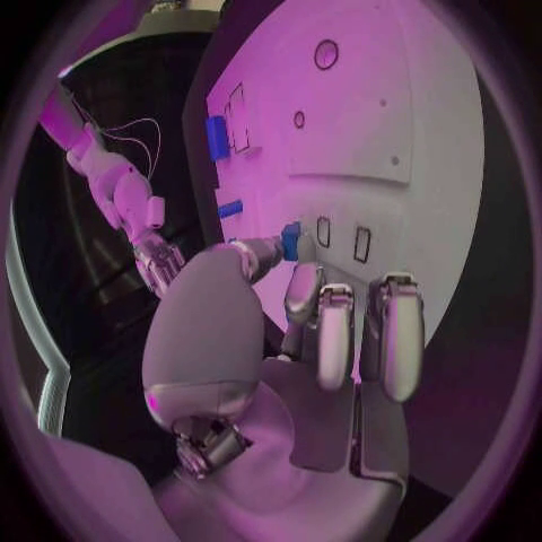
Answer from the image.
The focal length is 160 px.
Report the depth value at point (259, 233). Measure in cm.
Close to 23.0 centimetres.

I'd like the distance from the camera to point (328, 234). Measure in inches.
Somewhere near 5.2 inches.

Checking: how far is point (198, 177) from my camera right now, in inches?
It's about 17.1 inches away.

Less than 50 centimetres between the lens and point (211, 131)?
yes

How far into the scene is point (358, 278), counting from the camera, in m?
Looks like 0.121 metres.

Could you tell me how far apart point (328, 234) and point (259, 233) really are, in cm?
Around 12.3 centimetres.

